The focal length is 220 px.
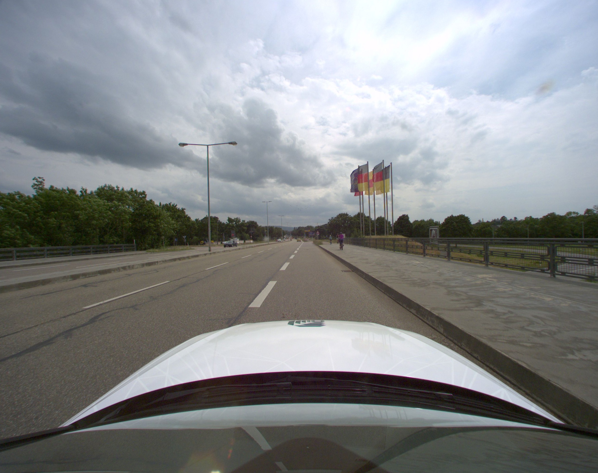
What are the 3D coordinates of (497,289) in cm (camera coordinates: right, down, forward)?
(452, 123, 520)

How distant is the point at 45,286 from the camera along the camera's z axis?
7129 mm

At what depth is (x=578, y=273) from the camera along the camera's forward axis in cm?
549

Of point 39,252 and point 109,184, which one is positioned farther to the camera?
point 109,184

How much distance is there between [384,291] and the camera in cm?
611

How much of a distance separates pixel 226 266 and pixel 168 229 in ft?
120

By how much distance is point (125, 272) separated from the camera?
9.97 meters

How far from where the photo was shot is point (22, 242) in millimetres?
21069

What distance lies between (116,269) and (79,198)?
2555cm

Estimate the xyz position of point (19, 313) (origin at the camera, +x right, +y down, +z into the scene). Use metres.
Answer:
(-5.92, 1.62, 4.66)

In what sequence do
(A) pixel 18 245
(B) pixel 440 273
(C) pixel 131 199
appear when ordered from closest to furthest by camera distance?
1. (B) pixel 440 273
2. (A) pixel 18 245
3. (C) pixel 131 199

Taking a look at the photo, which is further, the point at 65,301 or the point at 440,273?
the point at 440,273

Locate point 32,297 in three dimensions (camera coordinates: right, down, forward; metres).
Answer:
(-7.17, 1.64, 5.93)

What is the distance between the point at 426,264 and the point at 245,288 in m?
7.61

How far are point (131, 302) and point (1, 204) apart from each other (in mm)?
28583

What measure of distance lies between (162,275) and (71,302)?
12.2ft

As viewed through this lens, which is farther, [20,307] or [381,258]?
[381,258]

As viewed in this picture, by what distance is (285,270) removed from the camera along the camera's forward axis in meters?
10.6

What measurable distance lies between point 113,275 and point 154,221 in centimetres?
2982

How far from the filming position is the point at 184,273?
9.82 m

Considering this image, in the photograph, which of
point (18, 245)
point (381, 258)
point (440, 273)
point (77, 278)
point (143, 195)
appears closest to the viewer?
point (440, 273)

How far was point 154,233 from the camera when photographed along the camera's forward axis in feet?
133

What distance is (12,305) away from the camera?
5.23 meters
